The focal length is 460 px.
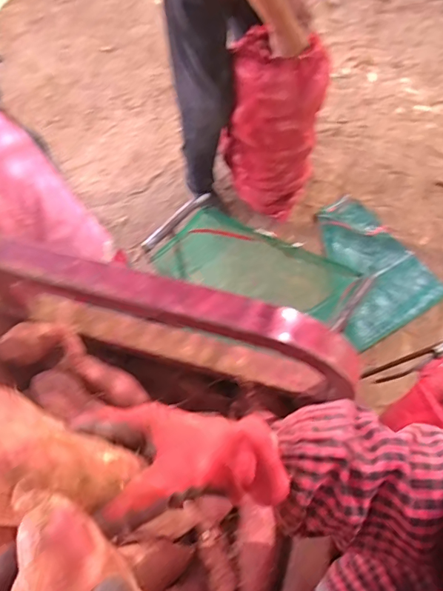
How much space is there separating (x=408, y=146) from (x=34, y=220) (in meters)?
1.880

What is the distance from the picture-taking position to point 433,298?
167.1 cm

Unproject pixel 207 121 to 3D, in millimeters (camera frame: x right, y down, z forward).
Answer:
(-47, -562, 1491)

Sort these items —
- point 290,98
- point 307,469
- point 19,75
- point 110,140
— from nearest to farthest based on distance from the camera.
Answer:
point 307,469, point 290,98, point 110,140, point 19,75

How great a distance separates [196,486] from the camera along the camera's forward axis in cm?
29.7

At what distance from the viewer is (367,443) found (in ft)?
1.134

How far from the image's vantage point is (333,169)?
1.964m

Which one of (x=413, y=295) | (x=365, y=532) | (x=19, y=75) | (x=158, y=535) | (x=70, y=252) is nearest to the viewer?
(x=365, y=532)

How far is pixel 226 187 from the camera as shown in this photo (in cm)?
185.0

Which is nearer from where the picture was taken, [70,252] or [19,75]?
[70,252]

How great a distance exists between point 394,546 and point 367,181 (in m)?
1.789

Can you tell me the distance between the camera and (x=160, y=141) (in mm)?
2064

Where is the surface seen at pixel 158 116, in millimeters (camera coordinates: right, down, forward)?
(-293, -836, 2154)

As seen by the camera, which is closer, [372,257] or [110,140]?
[372,257]

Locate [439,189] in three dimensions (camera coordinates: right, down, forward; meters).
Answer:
(0.935, -0.453, 1.976)

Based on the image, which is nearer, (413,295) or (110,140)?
(413,295)

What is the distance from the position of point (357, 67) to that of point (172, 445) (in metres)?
2.582

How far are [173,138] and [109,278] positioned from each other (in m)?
1.747

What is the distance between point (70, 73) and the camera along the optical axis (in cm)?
227.8

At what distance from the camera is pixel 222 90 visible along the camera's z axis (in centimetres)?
137.3

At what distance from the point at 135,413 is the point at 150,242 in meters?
0.586

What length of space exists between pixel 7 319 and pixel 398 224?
1.654 meters

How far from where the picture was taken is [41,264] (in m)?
0.481
